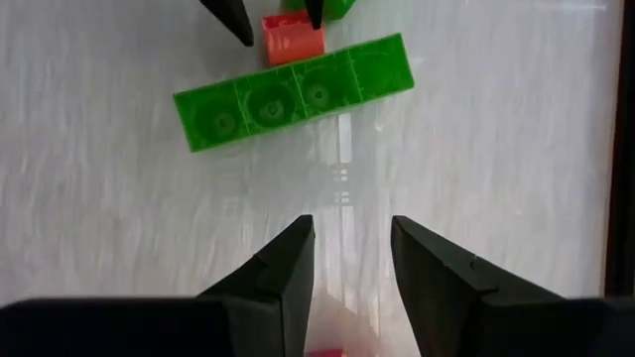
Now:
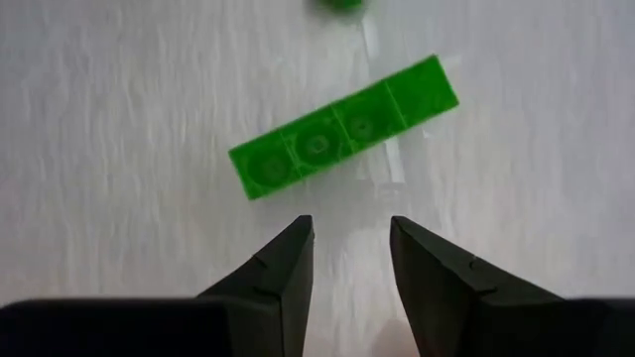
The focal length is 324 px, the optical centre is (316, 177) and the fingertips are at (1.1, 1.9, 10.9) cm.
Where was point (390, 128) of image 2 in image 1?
[346, 99]
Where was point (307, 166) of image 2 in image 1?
[257, 126]
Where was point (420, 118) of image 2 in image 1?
[376, 94]
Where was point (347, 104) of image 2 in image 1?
[307, 69]
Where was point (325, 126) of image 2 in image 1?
[282, 88]
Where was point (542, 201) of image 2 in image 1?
[472, 195]
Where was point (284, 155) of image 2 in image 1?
[235, 111]
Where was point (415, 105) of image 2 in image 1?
[373, 80]
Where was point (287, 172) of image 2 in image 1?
[236, 128]
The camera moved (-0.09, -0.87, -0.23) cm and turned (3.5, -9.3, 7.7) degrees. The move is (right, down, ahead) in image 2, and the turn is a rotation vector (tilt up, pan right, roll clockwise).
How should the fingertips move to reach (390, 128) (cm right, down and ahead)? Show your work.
Same point in image 1: (346, 99)
Lens distortion: small
Without the rotation = (346, 99) rotated by (-3.5, 9.3, -7.7) degrees = (390, 111)
Disparity in y = 111 - 128 = -17 px
Pixels from centre = 111 - 177 = -66 px
Depth = (focal length * move down - pixels from centre * move ahead) / disparity = (324 * (-0.87) - (-66) * (-0.23)) / (-17) = (-281.88 - 15.18) / (-17) = -297.06 / (-17) = 17.5 cm
Right of the camera = (x - centre x) * depth / focal length = (390 - 316) * 17.5 / 324 = 4.0 cm
Down from the camera = (y - centre y) * depth / focal length = (128 - 177) * 17.5 / 324 = -2.6 cm
Offset = (right, down, depth) - fingertips = (4.0, -2.6, 17.5) - (1.1, 1.9, 10.9) = (2.9, -4.5, 6.6) cm
If I closed now, would that point be between the fingertips? no
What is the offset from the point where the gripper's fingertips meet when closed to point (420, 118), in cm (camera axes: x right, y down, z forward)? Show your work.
Same point in image 1: (376, 94)
Lens distortion: small
Without the rotation = (376, 94) rotated by (-3.5, 9.3, -7.7) degrees = (420, 101)
Disparity in y = 101 - 118 = -17 px
Pixels from centre = 101 - 177 = -76 px
Depth = (focal length * move down - pixels from centre * move ahead) / disparity = (324 * (-0.87) - (-76) * (-0.23)) / (-17) = (-281.88 - 17.48) / (-17) = -299.36 / (-17) = 17.6 cm
Right of the camera = (x - centre x) * depth / focal length = (420 - 316) * 17.6 / 324 = 5.6 cm
Down from the camera = (y - centre y) * depth / focal length = (118 - 177) * 17.6 / 324 = -3.2 cm
Offset = (right, down, depth) - fingertips = (5.6, -3.2, 17.6) - (1.1, 1.9, 10.9) = (4.5, -5.1, 6.7) cm
If I closed now, would that point be between the fingertips? no
